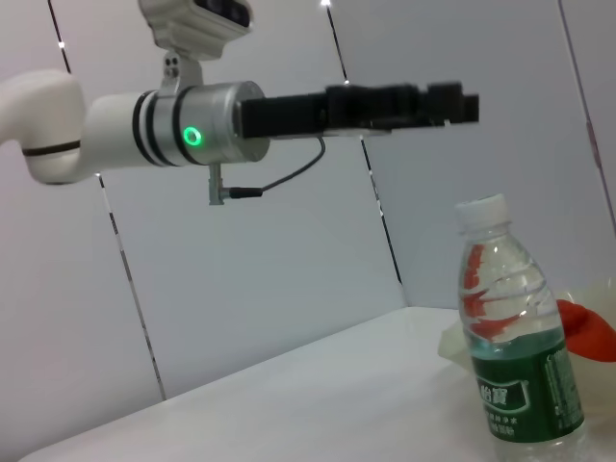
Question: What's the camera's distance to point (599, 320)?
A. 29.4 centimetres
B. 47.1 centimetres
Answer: B

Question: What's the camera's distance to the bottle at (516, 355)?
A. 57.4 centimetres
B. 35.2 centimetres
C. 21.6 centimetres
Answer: B

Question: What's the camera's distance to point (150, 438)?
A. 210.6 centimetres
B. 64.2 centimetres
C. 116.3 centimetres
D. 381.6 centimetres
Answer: B

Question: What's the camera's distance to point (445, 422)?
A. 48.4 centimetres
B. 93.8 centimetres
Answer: A

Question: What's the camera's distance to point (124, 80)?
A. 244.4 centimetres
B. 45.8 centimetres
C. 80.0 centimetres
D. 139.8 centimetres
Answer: C

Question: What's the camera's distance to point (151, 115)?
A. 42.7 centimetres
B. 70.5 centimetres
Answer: A

